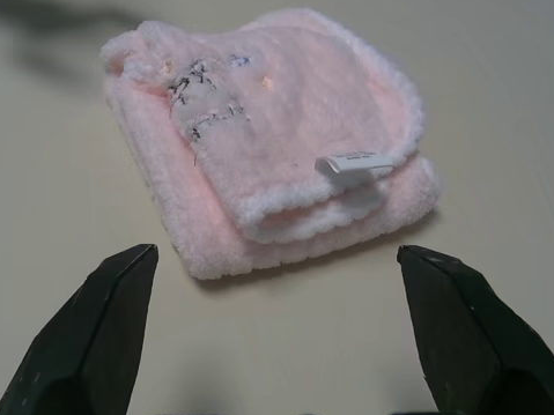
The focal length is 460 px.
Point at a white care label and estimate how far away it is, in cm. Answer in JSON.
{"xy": [359, 160], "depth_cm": 19.8}
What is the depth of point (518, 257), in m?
0.217
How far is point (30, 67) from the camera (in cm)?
27.5
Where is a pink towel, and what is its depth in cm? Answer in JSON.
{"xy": [236, 117], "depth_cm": 20.5}
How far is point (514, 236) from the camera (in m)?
0.226
